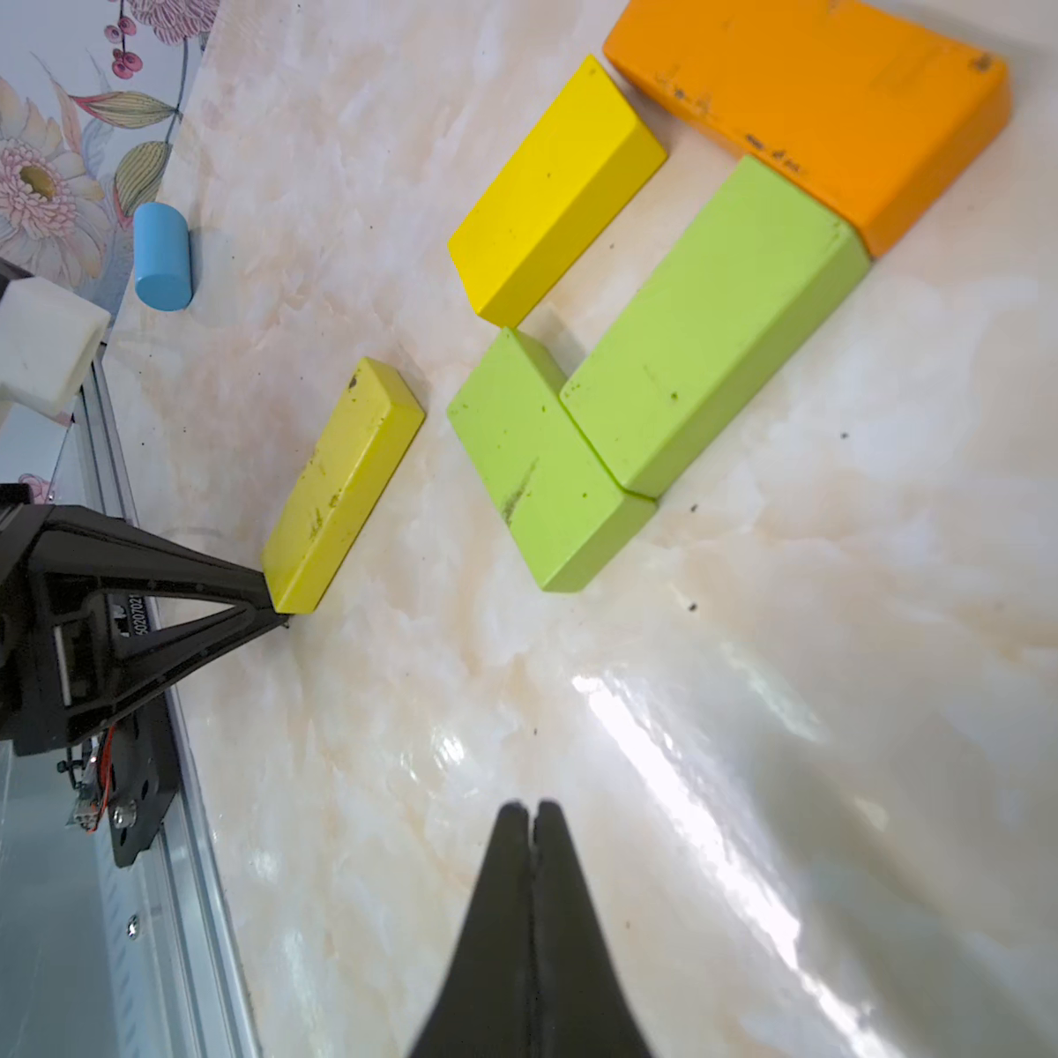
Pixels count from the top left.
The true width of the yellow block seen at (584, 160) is 3.2 cm.
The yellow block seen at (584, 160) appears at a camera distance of 14.5 cm.
